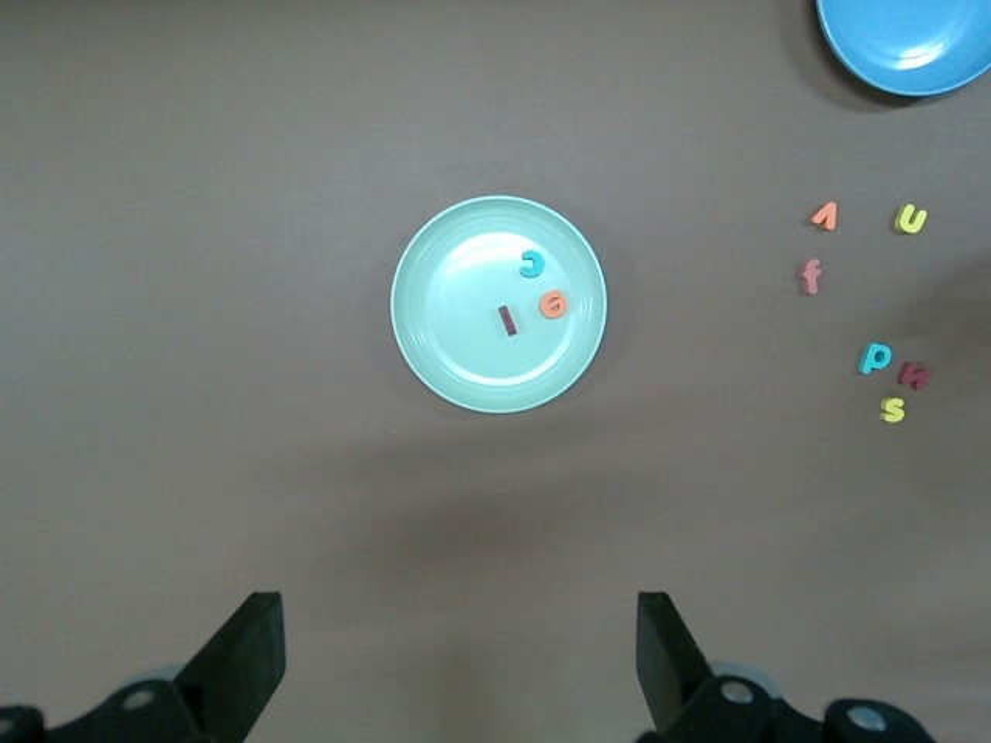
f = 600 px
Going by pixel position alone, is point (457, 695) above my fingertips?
no

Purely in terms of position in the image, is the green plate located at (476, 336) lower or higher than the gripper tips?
higher

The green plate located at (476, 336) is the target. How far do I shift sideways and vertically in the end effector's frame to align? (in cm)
left 1.3 centimetres and up 6.6 centimetres

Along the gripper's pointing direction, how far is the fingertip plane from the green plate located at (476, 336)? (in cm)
41.5 centimetres

